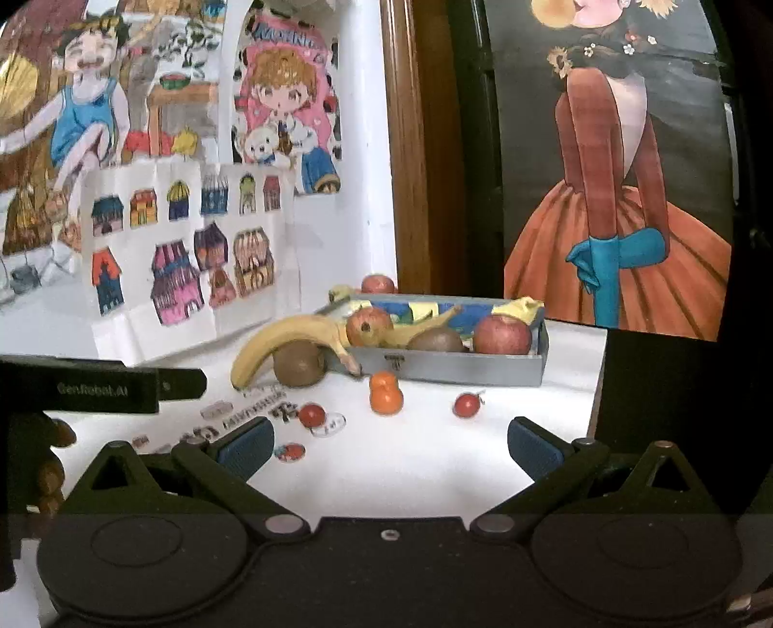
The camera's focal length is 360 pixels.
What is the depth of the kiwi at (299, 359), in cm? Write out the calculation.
True size ~ 5.6 cm
Edge pixels: (299, 340), (299, 387)
Size in pixels = 387 - 340 = 47 px
Distance from the camera = focal length * true size / size in pixels = 360 * 5.6 / 47 = 42.9 cm
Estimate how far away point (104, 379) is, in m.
0.117
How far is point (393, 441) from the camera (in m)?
0.315
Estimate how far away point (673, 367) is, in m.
0.702
